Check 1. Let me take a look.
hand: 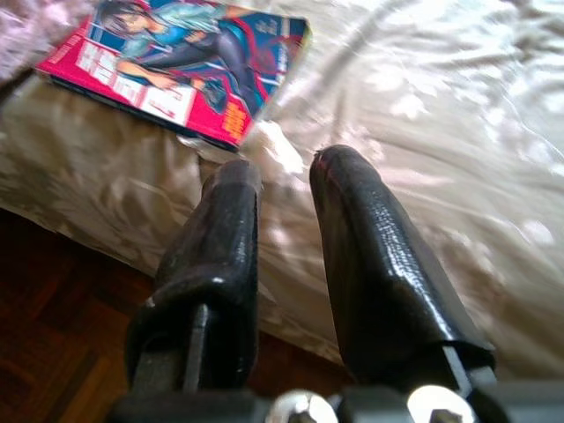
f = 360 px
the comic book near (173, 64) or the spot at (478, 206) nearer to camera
spot at (478, 206)
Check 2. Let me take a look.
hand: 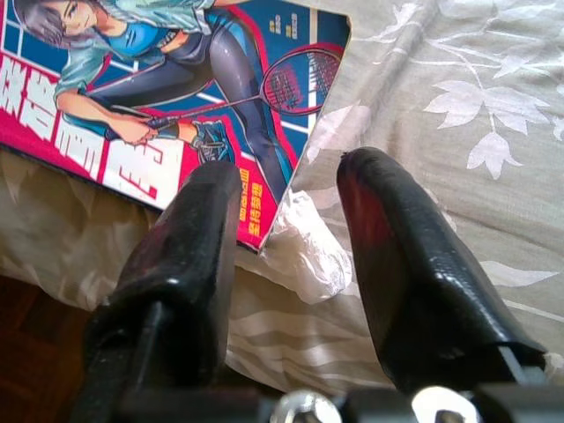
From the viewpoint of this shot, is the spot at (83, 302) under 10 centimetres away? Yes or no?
no
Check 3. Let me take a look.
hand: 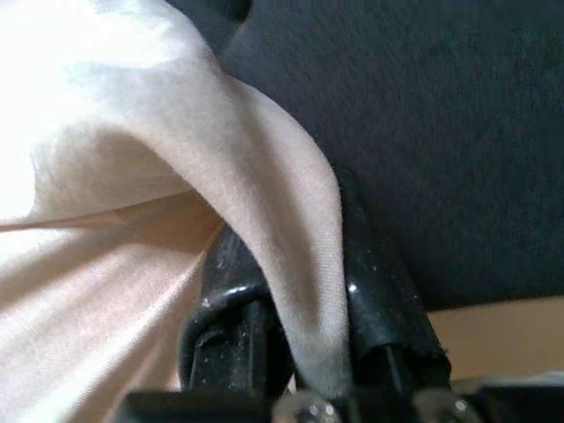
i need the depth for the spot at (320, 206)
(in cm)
6.1
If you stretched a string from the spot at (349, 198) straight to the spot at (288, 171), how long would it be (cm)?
1.4
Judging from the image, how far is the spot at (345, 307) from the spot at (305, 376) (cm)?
1.3
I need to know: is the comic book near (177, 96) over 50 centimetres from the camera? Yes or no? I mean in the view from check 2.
no
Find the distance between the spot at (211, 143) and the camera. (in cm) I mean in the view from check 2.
19.3
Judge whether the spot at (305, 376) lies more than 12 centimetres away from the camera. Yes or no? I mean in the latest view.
no
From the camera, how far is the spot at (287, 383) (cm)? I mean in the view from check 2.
21.7
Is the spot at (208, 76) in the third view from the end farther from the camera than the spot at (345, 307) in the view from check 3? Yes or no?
yes
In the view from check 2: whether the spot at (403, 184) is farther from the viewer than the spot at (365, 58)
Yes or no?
no
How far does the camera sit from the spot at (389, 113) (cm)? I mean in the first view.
30.6
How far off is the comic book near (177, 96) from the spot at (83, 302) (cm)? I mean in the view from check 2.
14.1
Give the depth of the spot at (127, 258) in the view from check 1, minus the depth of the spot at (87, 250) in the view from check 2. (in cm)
23.6
